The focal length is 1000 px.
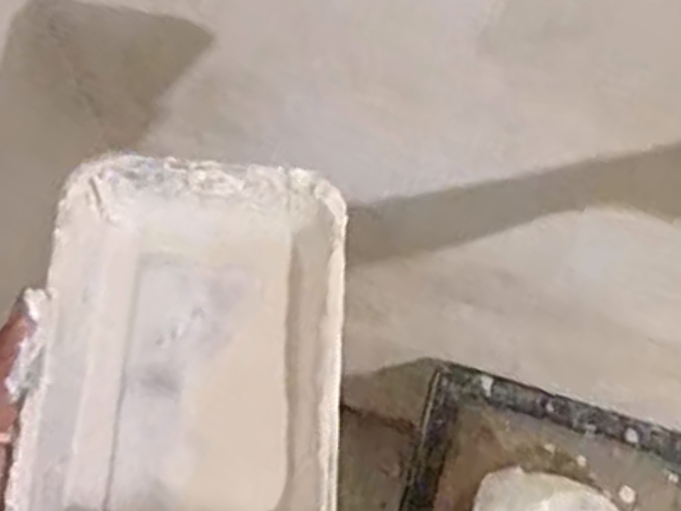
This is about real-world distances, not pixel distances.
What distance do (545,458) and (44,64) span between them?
615 mm

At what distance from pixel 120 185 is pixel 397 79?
24.5 cm

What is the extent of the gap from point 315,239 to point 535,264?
1.451ft

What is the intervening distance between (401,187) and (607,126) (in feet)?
0.611

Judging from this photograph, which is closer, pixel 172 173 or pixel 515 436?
pixel 172 173

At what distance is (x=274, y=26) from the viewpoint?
0.600 meters

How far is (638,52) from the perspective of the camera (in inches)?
19.82

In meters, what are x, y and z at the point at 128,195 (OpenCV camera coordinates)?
(-0.090, -0.026, 0.424)

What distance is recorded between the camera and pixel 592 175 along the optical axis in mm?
656

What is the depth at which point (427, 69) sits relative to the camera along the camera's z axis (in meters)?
0.588

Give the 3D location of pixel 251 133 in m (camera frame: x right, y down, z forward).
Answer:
(-0.064, -0.089, 0.717)

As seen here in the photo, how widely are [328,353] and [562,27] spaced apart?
0.712 ft

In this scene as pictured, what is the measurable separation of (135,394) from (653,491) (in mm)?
690

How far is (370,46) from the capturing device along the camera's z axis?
0.590 m

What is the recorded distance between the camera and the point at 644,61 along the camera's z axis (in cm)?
51.0

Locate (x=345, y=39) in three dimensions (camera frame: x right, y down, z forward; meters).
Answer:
(0.003, -0.131, 0.593)

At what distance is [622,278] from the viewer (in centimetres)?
83.4

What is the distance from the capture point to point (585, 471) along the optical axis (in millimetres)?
997

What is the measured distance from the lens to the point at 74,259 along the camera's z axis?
0.408 meters
